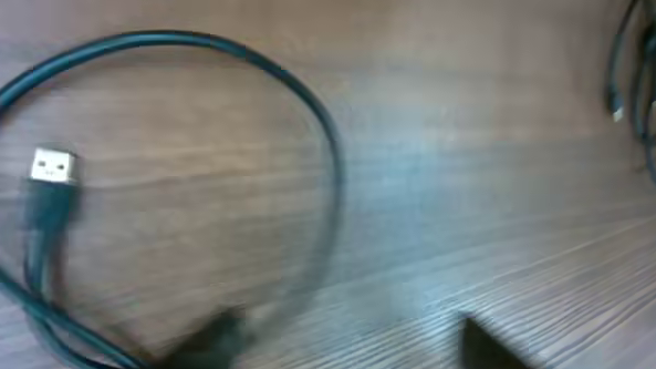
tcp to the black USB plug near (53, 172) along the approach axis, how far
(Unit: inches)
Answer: Something like 2.7 inches.
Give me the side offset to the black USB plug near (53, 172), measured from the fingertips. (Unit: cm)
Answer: Roughly 12.5 centimetres to the left for the black USB plug near (53, 172).
